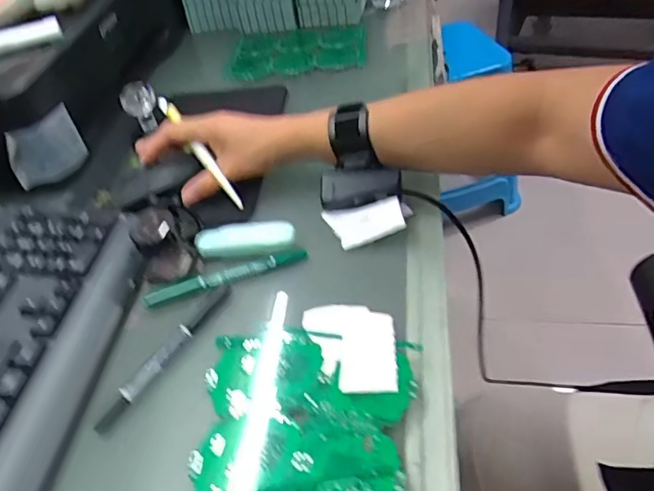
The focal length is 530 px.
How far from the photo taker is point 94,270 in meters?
0.439

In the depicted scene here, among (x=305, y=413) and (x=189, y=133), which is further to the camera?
(x=189, y=133)

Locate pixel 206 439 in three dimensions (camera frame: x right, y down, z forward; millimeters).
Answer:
(-78, 125, 338)

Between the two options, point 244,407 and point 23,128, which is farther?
point 23,128

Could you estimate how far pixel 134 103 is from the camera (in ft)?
1.796

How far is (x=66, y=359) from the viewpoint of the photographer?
381 mm

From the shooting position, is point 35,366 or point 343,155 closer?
point 35,366

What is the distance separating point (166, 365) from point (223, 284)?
0.266 ft

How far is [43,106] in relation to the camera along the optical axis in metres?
0.542

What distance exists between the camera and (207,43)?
2.722ft

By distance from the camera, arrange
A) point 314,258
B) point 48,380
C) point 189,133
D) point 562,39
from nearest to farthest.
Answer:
1. point 48,380
2. point 314,258
3. point 189,133
4. point 562,39

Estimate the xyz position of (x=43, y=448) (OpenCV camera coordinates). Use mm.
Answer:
(-187, 134, 342)

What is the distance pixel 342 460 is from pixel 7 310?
0.935 feet

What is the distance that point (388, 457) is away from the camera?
31.4cm

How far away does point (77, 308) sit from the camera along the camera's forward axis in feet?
1.353

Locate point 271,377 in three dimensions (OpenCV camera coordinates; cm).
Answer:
(-3.9, 9.1, 36.4)

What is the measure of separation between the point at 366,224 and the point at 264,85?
0.981 feet

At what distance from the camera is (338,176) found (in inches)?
18.68

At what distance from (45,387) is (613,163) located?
0.413 m

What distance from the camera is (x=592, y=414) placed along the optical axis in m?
0.573

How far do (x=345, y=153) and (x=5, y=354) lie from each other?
0.314 m

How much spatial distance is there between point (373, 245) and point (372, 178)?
60 mm

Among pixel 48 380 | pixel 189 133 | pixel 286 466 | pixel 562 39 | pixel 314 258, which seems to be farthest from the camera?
pixel 562 39
